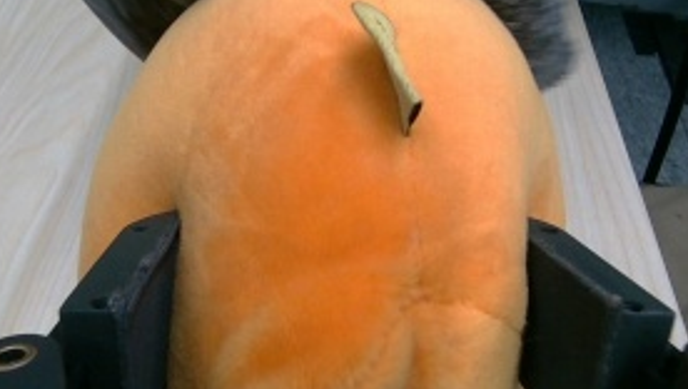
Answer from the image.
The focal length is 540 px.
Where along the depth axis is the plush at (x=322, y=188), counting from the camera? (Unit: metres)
0.08 metres

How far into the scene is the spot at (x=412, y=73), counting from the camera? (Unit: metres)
0.08 metres

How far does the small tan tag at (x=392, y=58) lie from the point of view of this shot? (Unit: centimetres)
8 centimetres

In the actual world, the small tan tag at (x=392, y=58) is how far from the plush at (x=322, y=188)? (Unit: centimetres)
2 centimetres

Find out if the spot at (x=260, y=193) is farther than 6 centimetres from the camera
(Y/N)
Y

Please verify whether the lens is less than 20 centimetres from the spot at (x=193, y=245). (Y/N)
Y

